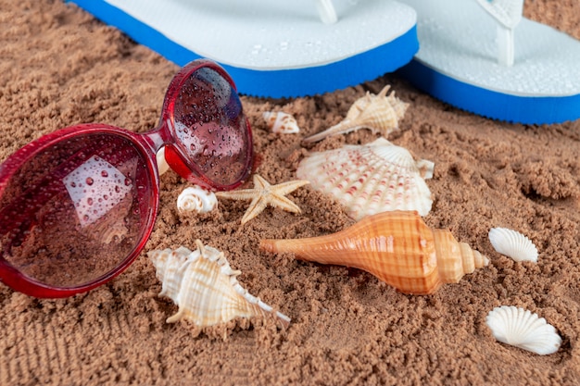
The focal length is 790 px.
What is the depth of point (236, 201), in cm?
36.6
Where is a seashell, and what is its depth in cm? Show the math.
Pixel: (391, 252)
Edge pixels: (261, 241), (487, 261)
Size in the image = sqrt((487 - 261)**2 + (261 - 241)**2) = 227 px
True size ~ 9.2 cm
Distance from the camera = focal length * true size / size in the image = 790 * 9.2 / 227 = 32.0 cm
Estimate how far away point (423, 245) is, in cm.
31.2
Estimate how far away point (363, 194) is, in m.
0.37
